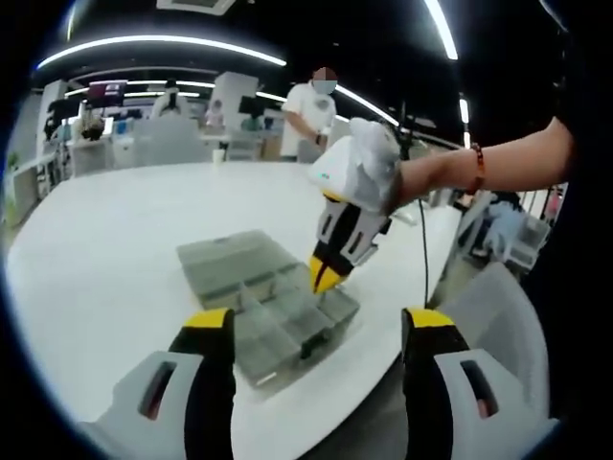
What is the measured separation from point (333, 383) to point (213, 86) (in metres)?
5.77

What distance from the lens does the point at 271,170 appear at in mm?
1097

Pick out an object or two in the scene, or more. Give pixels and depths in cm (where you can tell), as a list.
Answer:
- person (308,115): 151.0 cm
- table (115,240)
- clear plastic box (262,307)

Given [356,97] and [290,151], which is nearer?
[290,151]

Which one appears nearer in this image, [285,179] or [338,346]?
[338,346]

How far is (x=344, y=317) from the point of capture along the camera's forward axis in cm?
22.2

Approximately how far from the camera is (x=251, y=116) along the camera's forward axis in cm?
362.4

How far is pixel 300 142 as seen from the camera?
5.123ft

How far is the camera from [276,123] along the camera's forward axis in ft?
14.16

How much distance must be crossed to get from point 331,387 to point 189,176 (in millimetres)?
864

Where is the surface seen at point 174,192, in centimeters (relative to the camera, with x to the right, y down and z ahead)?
(-46.7, -10.2, 55.7)

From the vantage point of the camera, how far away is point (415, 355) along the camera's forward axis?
6.7 centimetres

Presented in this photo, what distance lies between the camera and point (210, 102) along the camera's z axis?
3.98m

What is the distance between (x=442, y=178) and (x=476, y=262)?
10.164ft

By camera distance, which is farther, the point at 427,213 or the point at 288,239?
the point at 427,213

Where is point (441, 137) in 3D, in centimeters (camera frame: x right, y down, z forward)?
(336.9, -228.5, 436.3)

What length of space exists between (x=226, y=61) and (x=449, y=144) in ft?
20.22

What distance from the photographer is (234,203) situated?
0.57 metres
